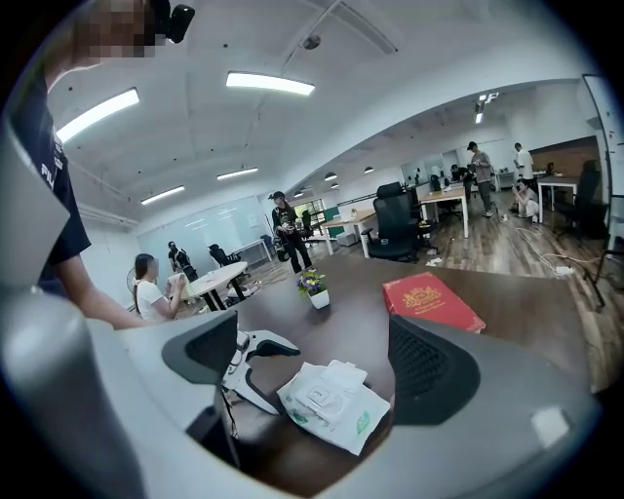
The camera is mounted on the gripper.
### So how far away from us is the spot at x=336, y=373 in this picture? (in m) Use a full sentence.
Seen from the camera, the spot at x=336, y=373 lies at a depth of 0.249 m.

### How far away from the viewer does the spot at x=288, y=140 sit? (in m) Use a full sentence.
The camera sees the spot at x=288, y=140 at a depth of 4.212 m.

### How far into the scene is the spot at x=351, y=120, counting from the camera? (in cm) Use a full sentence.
The spot at x=351, y=120 sits 244.1 cm from the camera.

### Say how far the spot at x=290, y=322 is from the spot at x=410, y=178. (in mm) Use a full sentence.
The estimated distance from the spot at x=410, y=178 to the spot at x=290, y=322 is 6799 mm.

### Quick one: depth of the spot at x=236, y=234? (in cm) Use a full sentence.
The spot at x=236, y=234 appears at a camera distance of 495.7 cm.

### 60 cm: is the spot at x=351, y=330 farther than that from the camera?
No.

